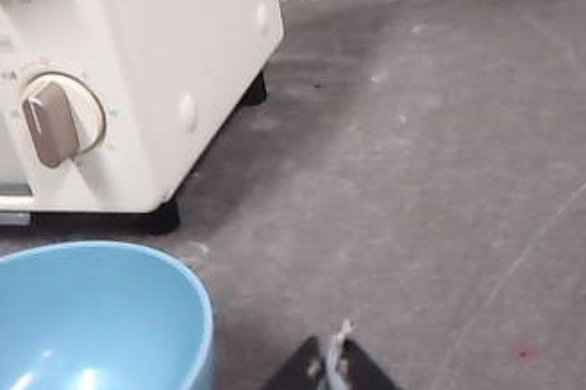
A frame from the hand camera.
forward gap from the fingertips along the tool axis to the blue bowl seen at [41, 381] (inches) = 5.7
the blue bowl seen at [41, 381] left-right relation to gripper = left
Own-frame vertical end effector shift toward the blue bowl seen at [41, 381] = down
